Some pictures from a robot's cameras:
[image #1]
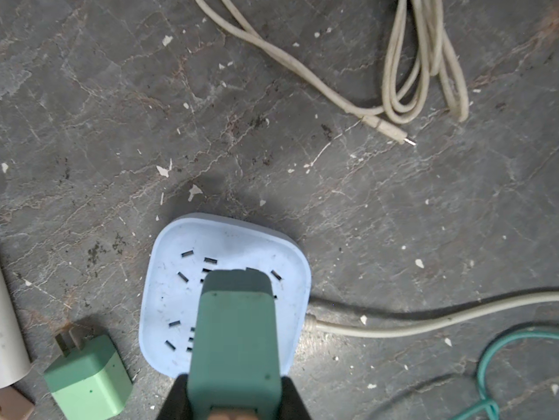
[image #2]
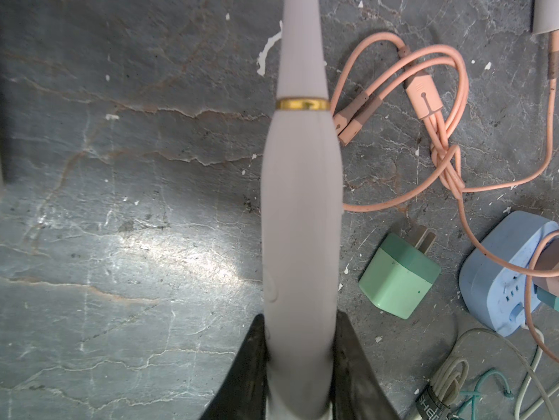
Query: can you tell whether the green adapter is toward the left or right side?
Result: right
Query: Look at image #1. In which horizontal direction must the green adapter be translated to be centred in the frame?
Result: right
